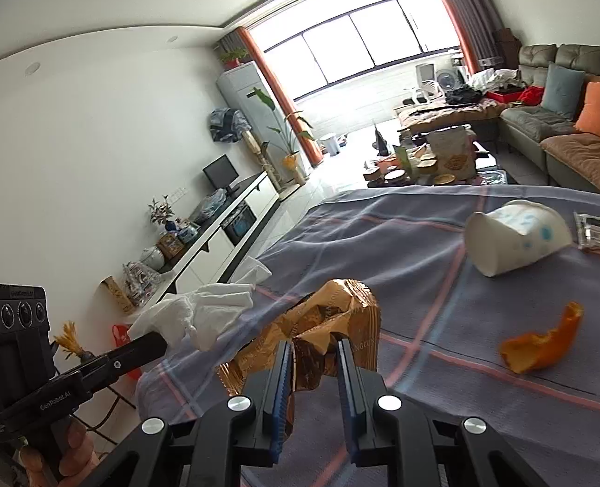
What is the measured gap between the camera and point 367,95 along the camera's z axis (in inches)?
156.33

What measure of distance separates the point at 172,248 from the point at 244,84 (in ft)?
7.022

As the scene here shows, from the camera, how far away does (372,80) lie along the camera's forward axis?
383.6 centimetres

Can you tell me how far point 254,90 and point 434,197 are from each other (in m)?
3.142

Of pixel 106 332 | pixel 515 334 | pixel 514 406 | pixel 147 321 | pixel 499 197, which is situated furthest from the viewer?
pixel 106 332

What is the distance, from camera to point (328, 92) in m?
4.155

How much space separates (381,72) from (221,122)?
265.3cm

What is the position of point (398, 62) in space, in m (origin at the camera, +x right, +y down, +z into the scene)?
(1.448, -2.829, 3.555)

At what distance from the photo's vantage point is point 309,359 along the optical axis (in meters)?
0.124

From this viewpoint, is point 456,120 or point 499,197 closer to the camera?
point 499,197

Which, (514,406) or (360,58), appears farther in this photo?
(360,58)

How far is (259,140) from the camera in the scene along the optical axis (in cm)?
309.2

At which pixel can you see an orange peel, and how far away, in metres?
(543, 341), 0.114 metres

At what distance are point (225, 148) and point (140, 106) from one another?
1.075 metres

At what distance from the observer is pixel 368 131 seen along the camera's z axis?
3.929 metres

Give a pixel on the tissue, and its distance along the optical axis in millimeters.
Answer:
[205, 314], 201 millimeters

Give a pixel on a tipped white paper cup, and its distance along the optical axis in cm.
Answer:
(515, 236), 16.0 cm

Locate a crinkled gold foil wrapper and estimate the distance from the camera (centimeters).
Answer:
[316, 323], 14.2 centimeters

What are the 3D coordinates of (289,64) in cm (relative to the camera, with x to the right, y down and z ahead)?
(-21.1, -301.4, 409.1)

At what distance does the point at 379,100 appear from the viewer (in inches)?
154.71

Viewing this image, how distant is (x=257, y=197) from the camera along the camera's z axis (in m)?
2.639

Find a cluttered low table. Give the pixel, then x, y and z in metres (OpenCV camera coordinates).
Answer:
(433, 161), at (0.447, -0.289, 0.869)
